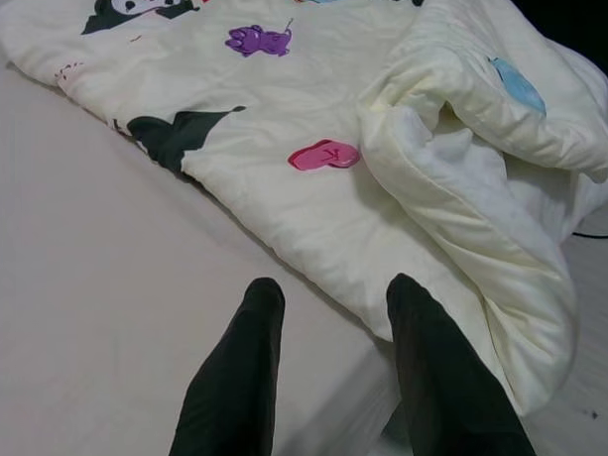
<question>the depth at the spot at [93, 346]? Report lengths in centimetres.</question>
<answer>Roughly 38.7 cm.</answer>
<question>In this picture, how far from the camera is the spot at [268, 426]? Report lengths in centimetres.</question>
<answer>Roughly 7.2 cm.</answer>
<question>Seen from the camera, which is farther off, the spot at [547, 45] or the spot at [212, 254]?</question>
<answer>The spot at [547, 45].</answer>
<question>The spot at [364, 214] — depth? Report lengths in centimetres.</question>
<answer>Roughly 37.6 cm.</answer>
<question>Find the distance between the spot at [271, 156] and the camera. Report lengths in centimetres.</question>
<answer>Roughly 44.1 cm.</answer>
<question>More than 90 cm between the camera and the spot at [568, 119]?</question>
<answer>No.</answer>
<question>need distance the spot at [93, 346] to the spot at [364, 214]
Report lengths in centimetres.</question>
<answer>Roughly 28.8 cm.</answer>
